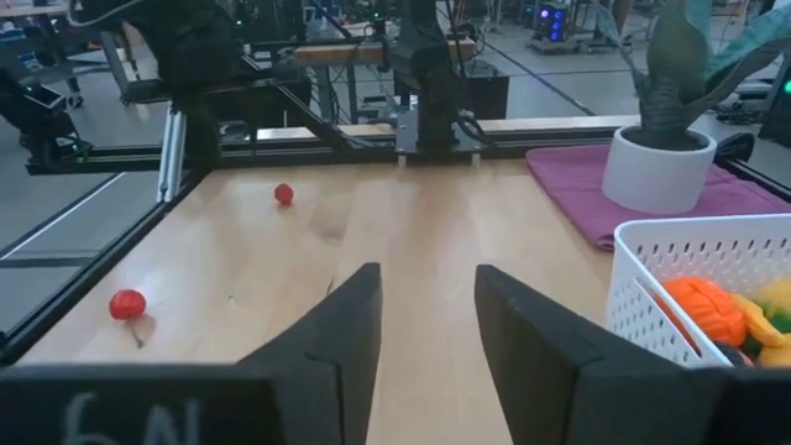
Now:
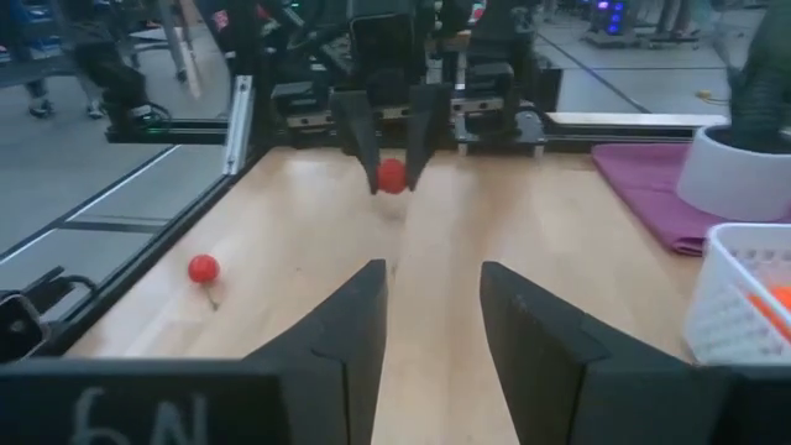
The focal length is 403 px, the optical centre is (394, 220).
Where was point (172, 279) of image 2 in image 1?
[93, 319]
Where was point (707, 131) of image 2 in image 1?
[623, 132]
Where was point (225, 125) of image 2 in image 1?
[159, 150]
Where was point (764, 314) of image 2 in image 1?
[661, 306]
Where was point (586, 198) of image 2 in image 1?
[520, 202]
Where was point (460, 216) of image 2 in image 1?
[398, 229]
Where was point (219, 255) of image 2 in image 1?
[145, 288]
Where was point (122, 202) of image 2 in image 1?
[62, 236]
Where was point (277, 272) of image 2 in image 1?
[209, 301]
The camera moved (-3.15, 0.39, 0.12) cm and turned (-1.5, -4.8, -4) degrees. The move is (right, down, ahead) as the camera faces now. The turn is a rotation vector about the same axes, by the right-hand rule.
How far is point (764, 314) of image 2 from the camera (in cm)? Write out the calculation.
Same point in image 1: (661, 306)
Lens distortion: small
With the camera's turn undone = (661, 306) rotated by (1.5, 4.8, 4) degrees = (704, 321)
Shift in x = 704 - 764 = -60 px
Pixels from centre = 704 - 394 = 310 px
Depth = (focal length * move right - pixels from centre * move ahead) / shift = (403 * (-3.15) - 310 * 0.12) / (-60) = (-1269.45 - 37.2) / (-60) = -1306.65 / (-60) = 21.8 cm
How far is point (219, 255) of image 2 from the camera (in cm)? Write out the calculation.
Same point in image 1: (145, 288)
Lens distortion: small
With the camera's turn undone = (145, 288) rotated by (1.5, 4.8, 4) degrees = (187, 259)
Shift in x = 187 - 219 = -32 px
Pixels from centre = 187 - 394 = -207 px
Depth = (focal length * move right - pixels from centre * move ahead) / shift = (403 * (-3.15) - (-207) * 0.12) / (-32) = (-1269.45 - (-24.84)) / (-32) = -1244.61 / (-32) = 38.9 cm
